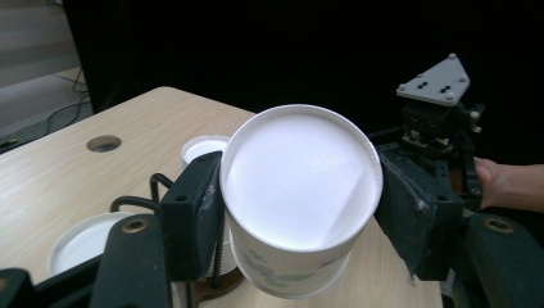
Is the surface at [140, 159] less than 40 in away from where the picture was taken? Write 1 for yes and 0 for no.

1

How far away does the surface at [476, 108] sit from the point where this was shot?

9.5 in.

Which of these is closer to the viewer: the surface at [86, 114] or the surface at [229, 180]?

The surface at [229, 180] is the nearer one.

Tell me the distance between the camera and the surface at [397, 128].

The surface at [397, 128] sits about 12.1 in away.

